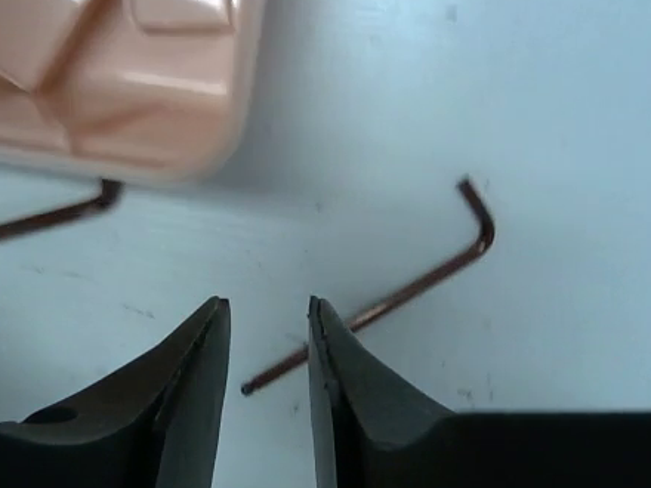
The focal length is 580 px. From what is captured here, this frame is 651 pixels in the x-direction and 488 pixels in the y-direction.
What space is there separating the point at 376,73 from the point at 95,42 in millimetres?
121

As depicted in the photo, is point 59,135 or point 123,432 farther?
point 59,135

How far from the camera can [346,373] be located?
9.5 cm

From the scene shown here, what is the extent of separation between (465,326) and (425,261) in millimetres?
38

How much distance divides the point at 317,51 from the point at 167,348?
0.18 meters

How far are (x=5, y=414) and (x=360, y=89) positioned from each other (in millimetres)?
247

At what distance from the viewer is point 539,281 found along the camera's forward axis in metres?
0.27

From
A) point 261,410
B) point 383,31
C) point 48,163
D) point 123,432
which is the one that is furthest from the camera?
point 261,410

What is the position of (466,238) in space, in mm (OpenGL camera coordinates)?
(64, 2, -266)

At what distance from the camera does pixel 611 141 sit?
0.25m

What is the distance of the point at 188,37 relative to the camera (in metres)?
0.24

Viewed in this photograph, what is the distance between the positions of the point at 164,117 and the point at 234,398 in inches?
5.80

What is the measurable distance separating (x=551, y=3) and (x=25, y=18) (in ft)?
0.69

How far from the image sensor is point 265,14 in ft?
0.80

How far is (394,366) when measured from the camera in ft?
0.93

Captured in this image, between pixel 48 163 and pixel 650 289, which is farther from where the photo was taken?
pixel 650 289

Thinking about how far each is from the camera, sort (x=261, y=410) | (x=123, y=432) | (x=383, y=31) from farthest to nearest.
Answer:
(x=261, y=410) → (x=383, y=31) → (x=123, y=432)

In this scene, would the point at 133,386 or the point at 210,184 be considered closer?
the point at 133,386

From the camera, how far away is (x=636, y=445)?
0.03 metres

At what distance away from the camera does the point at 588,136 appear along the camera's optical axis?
254 mm

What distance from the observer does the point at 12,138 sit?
158mm

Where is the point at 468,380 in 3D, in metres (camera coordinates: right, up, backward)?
(0.069, -0.066, -0.284)

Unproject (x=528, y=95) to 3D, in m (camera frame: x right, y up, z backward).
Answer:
(0.086, 0.063, -0.250)
